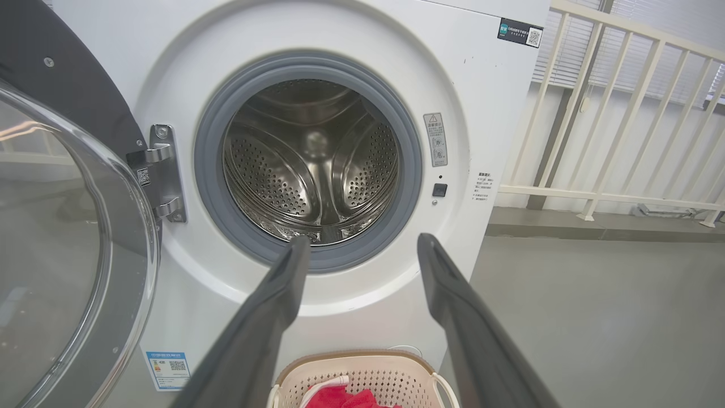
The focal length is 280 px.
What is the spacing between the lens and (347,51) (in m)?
0.350

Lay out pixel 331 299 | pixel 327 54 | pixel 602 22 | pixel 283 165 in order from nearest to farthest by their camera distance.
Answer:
pixel 327 54 < pixel 331 299 < pixel 283 165 < pixel 602 22

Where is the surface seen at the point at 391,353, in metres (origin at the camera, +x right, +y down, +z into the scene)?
(0.056, 0.293, 0.519)

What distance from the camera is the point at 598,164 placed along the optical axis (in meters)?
1.498

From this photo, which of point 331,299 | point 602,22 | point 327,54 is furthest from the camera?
point 602,22

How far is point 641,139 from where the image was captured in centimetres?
144.1

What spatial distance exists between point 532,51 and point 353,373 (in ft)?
1.975

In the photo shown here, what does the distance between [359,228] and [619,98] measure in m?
1.663

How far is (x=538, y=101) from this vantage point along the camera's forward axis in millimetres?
1340

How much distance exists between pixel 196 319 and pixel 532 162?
5.425 ft

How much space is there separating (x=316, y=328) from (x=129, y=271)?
315 millimetres

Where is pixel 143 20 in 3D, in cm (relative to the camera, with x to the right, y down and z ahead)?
(-24.3, -19.9, 29.5)

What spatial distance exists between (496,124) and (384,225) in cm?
22.9

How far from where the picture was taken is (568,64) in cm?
129.7

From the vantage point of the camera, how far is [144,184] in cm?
32.5

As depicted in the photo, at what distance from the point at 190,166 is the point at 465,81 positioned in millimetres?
396

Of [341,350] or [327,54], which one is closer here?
[327,54]

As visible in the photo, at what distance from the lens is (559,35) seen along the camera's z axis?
1.205 m

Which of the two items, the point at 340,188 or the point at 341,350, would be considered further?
the point at 340,188

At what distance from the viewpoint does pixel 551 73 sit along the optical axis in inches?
51.51

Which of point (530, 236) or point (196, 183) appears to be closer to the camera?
point (196, 183)

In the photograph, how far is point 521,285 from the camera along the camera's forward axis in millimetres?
1013

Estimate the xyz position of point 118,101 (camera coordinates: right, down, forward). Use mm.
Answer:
(-250, -99, 274)
